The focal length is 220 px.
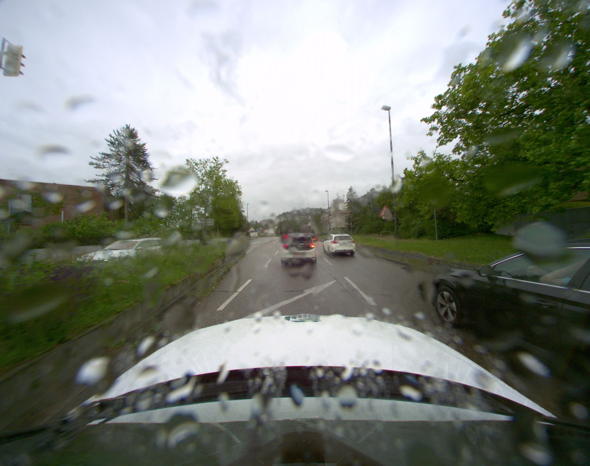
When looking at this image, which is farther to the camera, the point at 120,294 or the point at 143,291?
the point at 143,291

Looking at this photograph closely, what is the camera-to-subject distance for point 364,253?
15.6m

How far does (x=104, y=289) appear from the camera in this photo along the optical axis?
3.09 m

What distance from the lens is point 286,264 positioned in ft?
34.4

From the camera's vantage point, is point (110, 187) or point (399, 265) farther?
point (110, 187)

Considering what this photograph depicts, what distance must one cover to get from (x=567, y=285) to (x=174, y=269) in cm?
733

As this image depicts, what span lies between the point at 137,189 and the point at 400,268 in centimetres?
3884

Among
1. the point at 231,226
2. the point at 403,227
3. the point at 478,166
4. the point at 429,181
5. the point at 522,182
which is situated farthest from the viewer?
the point at 231,226

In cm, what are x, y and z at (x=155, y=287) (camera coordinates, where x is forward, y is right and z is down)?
(413, -269, 103)

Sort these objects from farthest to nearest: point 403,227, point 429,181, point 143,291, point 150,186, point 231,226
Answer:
1. point 231,226
2. point 150,186
3. point 403,227
4. point 429,181
5. point 143,291

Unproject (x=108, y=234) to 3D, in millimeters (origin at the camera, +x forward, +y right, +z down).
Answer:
(17781, -15318, 181)

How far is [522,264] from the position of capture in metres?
2.60

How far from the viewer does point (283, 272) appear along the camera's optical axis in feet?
32.9

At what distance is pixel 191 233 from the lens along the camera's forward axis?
108 feet

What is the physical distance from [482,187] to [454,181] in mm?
3383

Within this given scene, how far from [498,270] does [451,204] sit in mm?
14246

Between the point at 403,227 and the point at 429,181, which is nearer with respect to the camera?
the point at 429,181

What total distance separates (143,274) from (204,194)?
37334mm

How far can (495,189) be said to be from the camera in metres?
9.71

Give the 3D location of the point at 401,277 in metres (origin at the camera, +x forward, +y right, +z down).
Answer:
(7.25, 3.35, 1.49)

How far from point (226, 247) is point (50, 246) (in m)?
10.6

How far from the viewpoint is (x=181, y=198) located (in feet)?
154

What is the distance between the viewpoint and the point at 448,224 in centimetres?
2556
